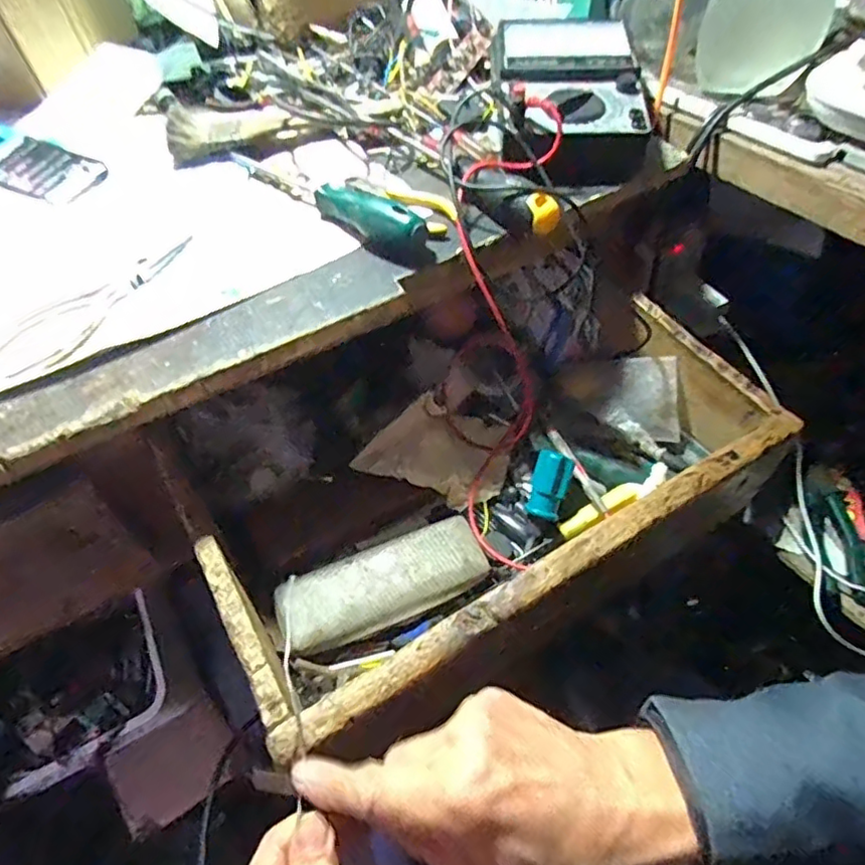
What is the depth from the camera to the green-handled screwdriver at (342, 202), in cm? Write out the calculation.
Edges: (231, 157), (429, 240)
True size across the line of sight ≈ 15.7 cm
Apparent size = √((429 − 231)² + (240 − 157)²) = 215 px
Focal length ≈ 620 px
Depth = focal length × true size ÷ apparent size = 620 × 15.7 ÷ 215 = 45.3 cm
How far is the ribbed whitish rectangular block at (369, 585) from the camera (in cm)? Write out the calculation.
Edges: (278, 629), (481, 548)
True size across the line of sight ≈ 15.5 cm
Apparent size = √((481 − 278)² + (629 − 548)²) = 219 px
Depth = focal length × true size ÷ apparent size = 620 × 15.5 ÷ 219 = 43.9 cm
